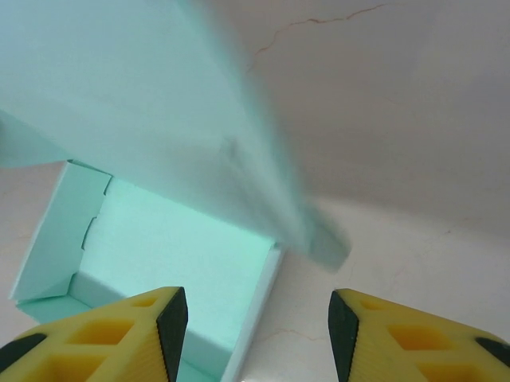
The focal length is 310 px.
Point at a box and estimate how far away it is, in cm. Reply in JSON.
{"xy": [112, 240], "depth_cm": 23.9}
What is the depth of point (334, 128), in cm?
20.4
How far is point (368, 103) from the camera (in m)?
0.20
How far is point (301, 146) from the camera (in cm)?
20.9
